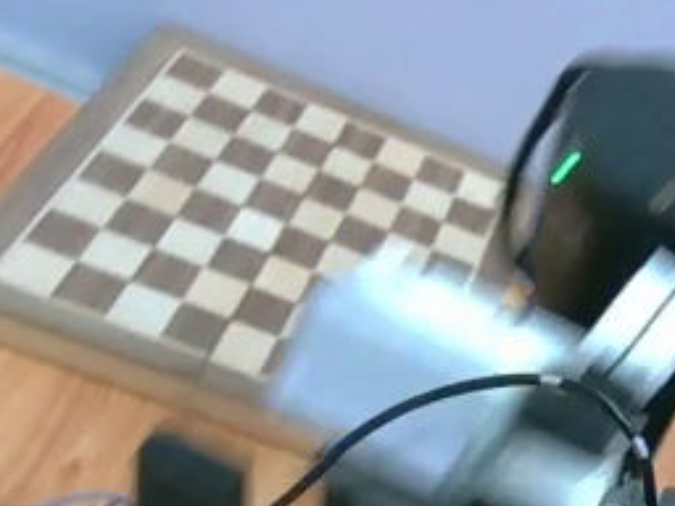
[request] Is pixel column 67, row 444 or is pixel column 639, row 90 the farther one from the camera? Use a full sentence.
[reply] Checking pixel column 67, row 444 against pixel column 639, row 90, the farther from the camera turns out to be pixel column 67, row 444.
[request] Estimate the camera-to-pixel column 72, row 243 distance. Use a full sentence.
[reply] The camera sees pixel column 72, row 243 at a depth of 70.9 cm.
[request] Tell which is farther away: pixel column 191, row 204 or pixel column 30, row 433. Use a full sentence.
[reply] Looking at pixel column 191, row 204 and pixel column 30, row 433, the one further back is pixel column 191, row 204.
